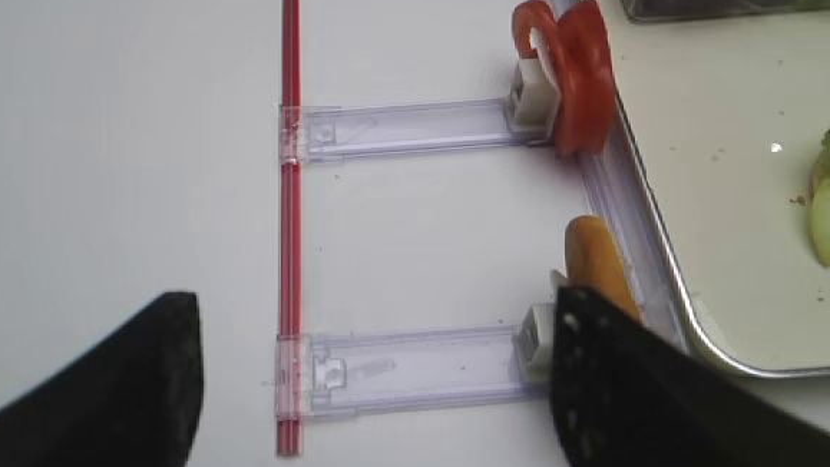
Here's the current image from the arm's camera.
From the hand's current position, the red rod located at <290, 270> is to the left.
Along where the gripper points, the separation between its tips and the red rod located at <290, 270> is 21.6 centimeters.
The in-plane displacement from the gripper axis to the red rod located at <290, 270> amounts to 4.1 centimeters to the left and 10.7 centimeters down.
